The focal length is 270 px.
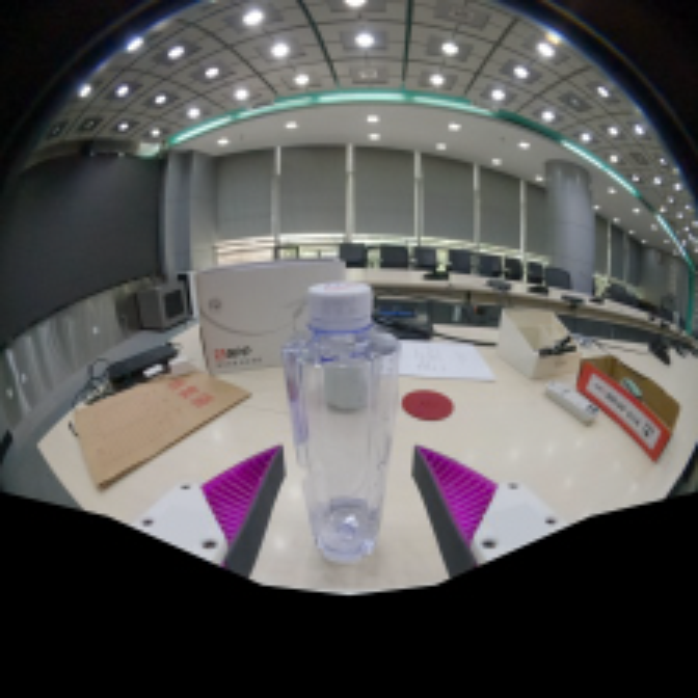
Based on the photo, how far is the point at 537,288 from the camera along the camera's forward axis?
1.852 meters

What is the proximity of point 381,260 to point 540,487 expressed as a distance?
4.962 meters

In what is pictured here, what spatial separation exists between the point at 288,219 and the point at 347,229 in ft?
3.780

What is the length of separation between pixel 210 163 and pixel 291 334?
5348mm

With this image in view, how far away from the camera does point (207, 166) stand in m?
3.675

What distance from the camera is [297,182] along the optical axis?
442.3cm

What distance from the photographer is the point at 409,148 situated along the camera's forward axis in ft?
13.543

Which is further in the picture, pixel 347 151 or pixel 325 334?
pixel 347 151

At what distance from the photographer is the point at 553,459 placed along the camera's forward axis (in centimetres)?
28.4

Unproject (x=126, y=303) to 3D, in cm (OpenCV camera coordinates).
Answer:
(-325.6, -63.3, 287.2)

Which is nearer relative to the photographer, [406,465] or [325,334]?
[325,334]

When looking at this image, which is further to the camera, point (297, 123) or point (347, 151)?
point (347, 151)

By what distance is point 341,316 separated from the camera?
12.3cm

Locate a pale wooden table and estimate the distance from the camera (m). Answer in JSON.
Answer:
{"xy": [263, 422], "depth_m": 0.392}

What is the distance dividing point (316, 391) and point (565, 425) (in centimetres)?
46.8

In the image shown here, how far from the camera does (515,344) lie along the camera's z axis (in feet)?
1.834

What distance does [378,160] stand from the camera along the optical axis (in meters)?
4.387

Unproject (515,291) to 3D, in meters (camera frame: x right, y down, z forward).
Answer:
(1.259, -0.429, 1.772)
